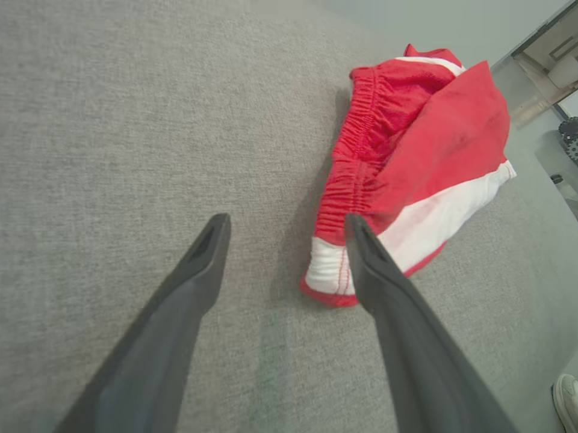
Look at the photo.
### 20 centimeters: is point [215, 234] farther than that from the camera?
No

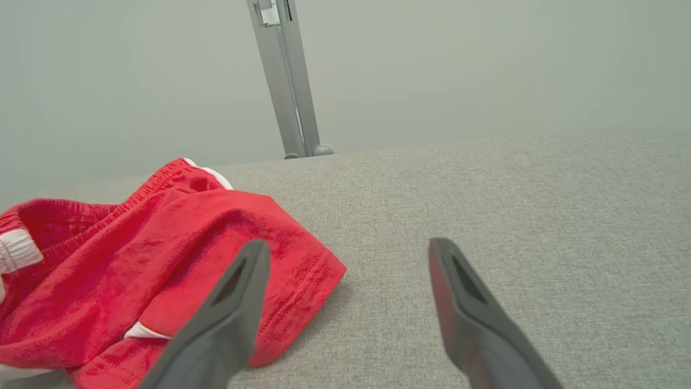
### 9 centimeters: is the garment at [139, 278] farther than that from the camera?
Yes

